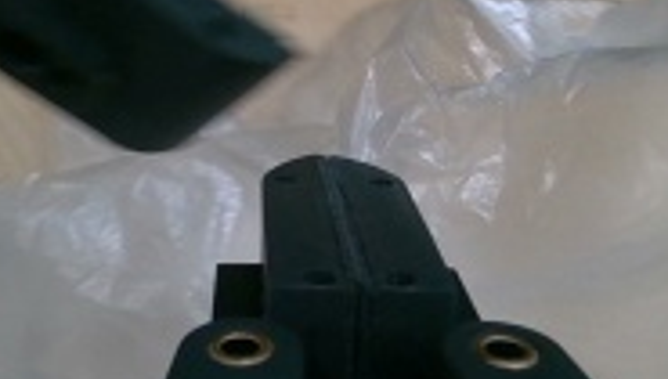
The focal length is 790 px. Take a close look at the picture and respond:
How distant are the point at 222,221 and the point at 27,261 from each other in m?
0.069

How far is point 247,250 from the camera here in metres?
0.276

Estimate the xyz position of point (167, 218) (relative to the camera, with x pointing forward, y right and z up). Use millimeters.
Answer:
(277, -60, -10)

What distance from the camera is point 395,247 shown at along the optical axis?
9.3cm

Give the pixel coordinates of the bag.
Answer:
(666, 185)

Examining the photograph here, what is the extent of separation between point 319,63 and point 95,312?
0.462ft

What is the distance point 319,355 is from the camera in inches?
3.24

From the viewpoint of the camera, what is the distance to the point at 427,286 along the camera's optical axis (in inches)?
3.29

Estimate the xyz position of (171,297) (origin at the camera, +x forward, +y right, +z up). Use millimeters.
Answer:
(264, -55, -37)

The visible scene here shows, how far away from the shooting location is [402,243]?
9.4 cm

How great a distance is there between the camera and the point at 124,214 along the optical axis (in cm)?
27.5

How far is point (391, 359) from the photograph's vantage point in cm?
8.3

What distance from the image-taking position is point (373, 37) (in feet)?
1.126
